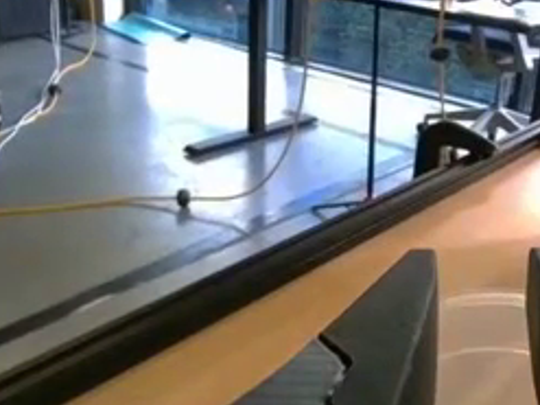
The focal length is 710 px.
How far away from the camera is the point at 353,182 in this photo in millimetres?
2856

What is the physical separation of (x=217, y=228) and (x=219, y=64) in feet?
7.194

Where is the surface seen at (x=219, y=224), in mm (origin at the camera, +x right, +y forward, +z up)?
(-157, 2484, -71)

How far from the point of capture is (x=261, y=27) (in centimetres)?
305.4

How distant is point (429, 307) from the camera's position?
0.084 metres

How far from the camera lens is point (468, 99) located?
3.507 m

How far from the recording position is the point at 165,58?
14.992 ft

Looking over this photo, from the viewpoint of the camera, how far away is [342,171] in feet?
9.697

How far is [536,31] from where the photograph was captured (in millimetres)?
1896

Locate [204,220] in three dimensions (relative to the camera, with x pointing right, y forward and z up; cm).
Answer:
(-21.0, 251.8, -5.6)

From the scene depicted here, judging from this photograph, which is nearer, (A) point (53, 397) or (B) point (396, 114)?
(A) point (53, 397)

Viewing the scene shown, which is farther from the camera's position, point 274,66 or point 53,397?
point 274,66

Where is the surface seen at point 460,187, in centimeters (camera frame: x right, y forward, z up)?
(17.5, 63.2, 1.4)

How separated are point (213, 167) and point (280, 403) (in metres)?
2.922

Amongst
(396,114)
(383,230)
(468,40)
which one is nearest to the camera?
(383,230)

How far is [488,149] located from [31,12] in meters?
4.228

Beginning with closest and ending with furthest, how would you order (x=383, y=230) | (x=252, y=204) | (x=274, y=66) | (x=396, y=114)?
(x=383, y=230) → (x=252, y=204) → (x=396, y=114) → (x=274, y=66)

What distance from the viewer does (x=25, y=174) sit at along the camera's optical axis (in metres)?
2.847

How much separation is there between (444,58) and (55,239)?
1.335 metres

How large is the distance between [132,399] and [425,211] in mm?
305

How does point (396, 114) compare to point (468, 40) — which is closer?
point (468, 40)

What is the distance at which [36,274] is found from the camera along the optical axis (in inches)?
85.61

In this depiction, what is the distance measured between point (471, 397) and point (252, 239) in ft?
6.649
